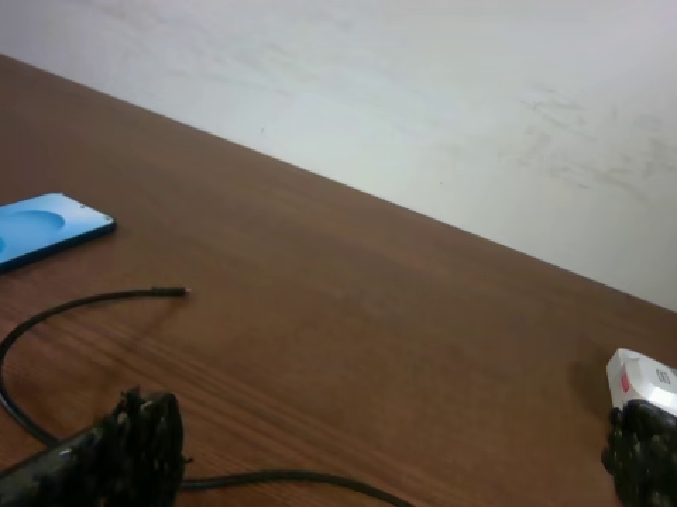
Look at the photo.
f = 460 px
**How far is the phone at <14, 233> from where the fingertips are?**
16 in.

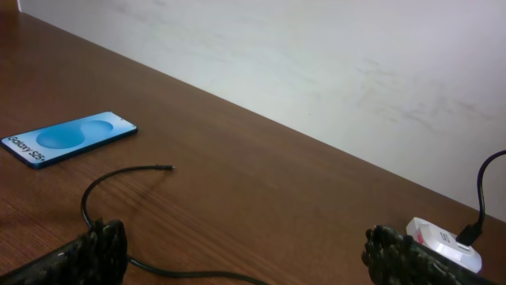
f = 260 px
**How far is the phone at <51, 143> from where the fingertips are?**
15 in.

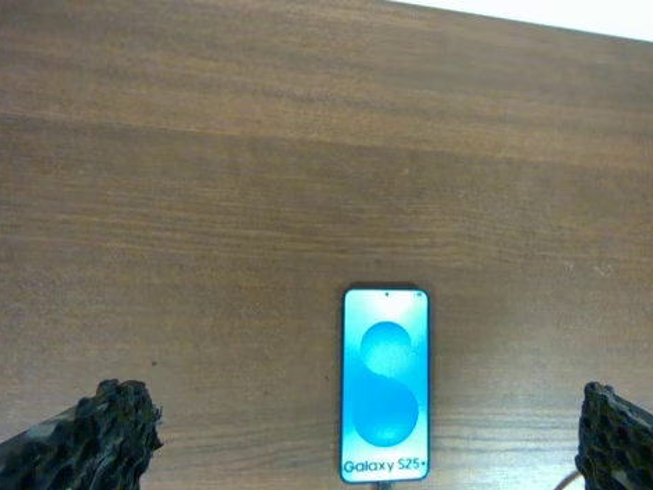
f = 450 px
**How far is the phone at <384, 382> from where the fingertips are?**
11 in.

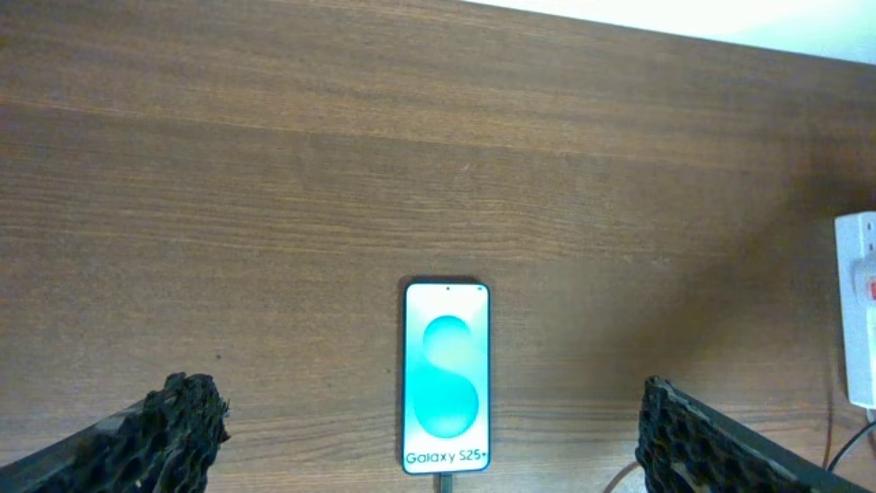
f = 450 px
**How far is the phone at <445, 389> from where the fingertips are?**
12 in.

